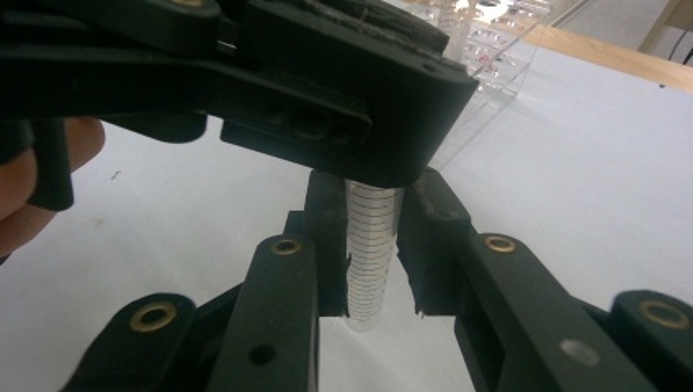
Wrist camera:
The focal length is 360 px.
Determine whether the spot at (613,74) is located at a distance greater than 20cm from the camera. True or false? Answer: True
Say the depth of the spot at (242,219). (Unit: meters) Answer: About 0.217m
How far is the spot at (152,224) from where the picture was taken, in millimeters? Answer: About 216mm
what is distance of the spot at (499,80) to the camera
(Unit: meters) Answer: About 0.308m
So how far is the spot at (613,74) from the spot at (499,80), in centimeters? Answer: About 10.6cm
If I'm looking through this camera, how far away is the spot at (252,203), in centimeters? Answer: About 22.6cm
